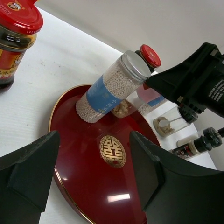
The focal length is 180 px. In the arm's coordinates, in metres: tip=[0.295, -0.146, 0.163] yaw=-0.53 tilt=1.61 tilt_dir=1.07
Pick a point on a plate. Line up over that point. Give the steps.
Plate: at (88, 154)
Going straight down, the gripper lands at: (26, 187)
Gap right in the image ≈ 0.094 m
Gap up in the image ≈ 0.081 m
Image right, in the arm's axes = (cos(yaw), sin(yaw)) = (cos(-0.53), sin(-0.53)) = (0.863, -0.506)
Image up, in the arm's axes = (-sin(yaw), cos(yaw)) = (0.506, 0.863)
Move = gap right · image right + gap up · image up = 0.094 · (0.863, -0.506) + 0.081 · (0.506, 0.863) = (0.122, 0.022) m
New position = tip + move = (0.295, -0.146) + (0.122, 0.022) = (0.417, -0.124) m
Length of the move = √(0.122² + 0.022²) = 0.124 m
Lined up before the move (within 0.02 m)? 0.124 ≥ 0.02, so no
